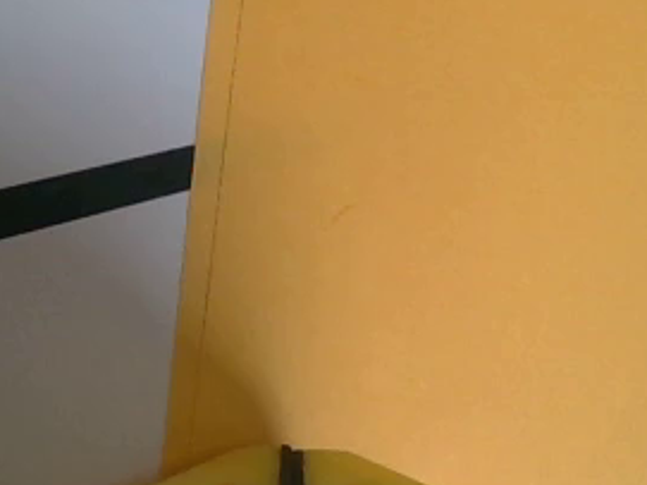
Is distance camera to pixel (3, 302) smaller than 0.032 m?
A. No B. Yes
A. No
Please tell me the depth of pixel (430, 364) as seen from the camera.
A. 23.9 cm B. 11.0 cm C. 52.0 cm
B. 11.0 cm
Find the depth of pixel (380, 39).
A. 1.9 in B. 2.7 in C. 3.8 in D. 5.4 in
C. 3.8 in
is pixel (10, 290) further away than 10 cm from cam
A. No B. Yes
A. No
